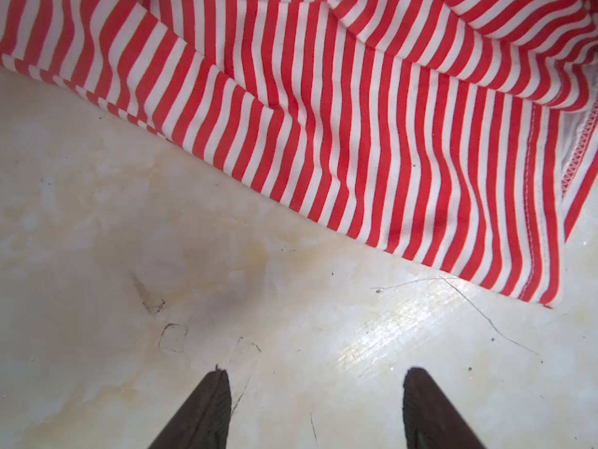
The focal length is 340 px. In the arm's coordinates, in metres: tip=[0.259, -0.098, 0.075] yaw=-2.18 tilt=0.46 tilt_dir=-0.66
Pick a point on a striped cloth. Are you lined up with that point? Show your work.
Striped cloth: pixel (360, 52)
Going straight down, the gripper lands at: (303, 313)
Offset right in the image ≈ 0.027 m
Offset up in the image ≈ 0.115 m
Image right, in the arm's axes = (cos(yaw), sin(yaw)) = (cos(-2.18), sin(-2.18)) = (-0.572, -0.820)
Image up, in the arm's axes = (-sin(yaw), cos(yaw)) = (0.820, -0.572)
Move = offset right * image right + offset up * image up = 0.027 * (-0.572, -0.820) + 0.115 * (0.820, -0.572) = (0.079, -0.088) m
Target = tip + move = (0.259, -0.098) + (0.079, -0.088) = (0.338, -0.186) m
Distance to move = sqrt(0.079^2 + (-0.088)^2) = 0.118 m
Lined up (within 0.02 m)? 0.118 >= 0.02, so no
